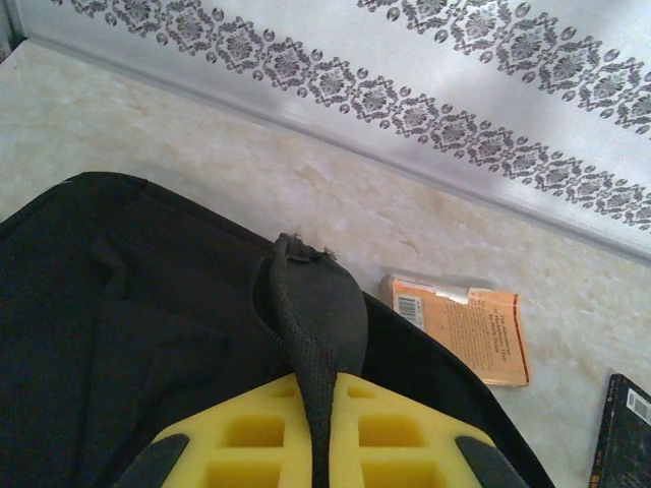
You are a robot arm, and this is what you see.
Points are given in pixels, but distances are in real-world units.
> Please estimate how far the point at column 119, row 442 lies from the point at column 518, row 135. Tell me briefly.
Roughly 56.2 cm in a straight line.
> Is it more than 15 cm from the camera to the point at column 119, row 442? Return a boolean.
True
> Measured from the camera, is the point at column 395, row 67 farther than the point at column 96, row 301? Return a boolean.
True
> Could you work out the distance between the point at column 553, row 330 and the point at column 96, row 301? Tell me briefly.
Looks like 53.1 cm.
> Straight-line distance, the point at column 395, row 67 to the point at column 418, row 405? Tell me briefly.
47.6 cm or so.
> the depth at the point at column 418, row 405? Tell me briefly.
About 7.3 cm from the camera.
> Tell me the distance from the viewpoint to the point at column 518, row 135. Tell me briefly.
Roughly 53.5 cm from the viewpoint.
